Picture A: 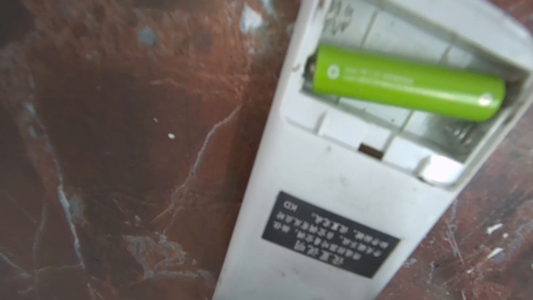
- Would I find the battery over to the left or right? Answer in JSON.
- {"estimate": "right"}
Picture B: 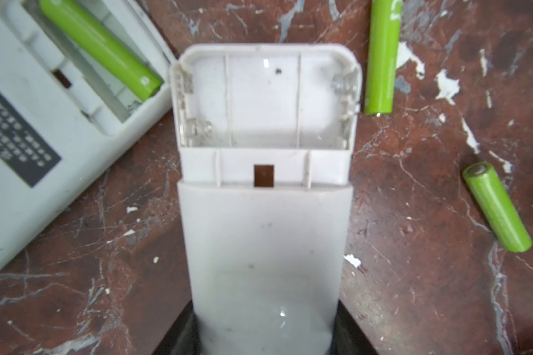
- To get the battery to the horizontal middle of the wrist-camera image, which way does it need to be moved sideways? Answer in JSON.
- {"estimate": "left"}
